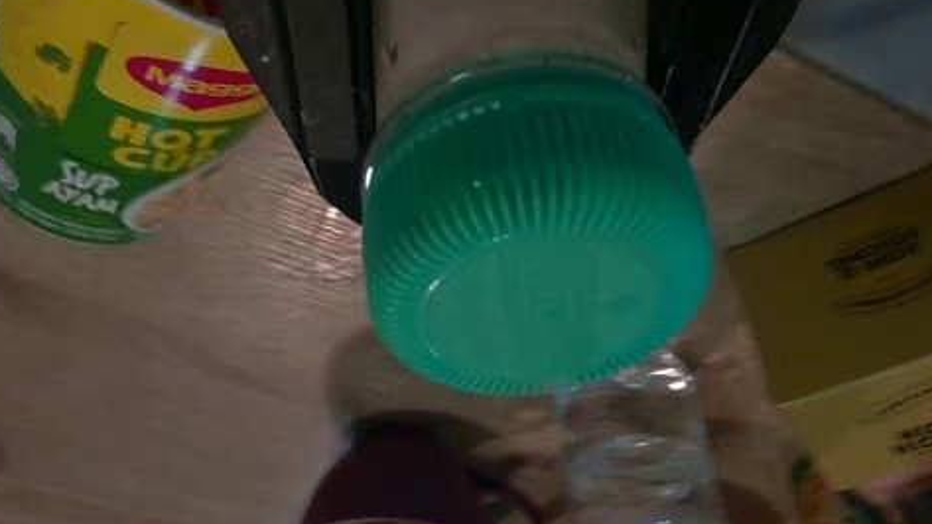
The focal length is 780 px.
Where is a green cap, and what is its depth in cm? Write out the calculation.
Pixel: (538, 239)
Endpoints: (365, 257), (699, 188)
Size in the image = √((699 − 365)² + (257 − 188)²) = 341 px
Real size ≈ 2.9 cm
Distance from the camera = focal length × real size ÷ size in the image = 780 × 2.9 ÷ 341 = 6.6 cm
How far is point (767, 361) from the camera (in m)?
0.262
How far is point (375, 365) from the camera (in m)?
0.365
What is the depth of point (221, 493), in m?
0.472
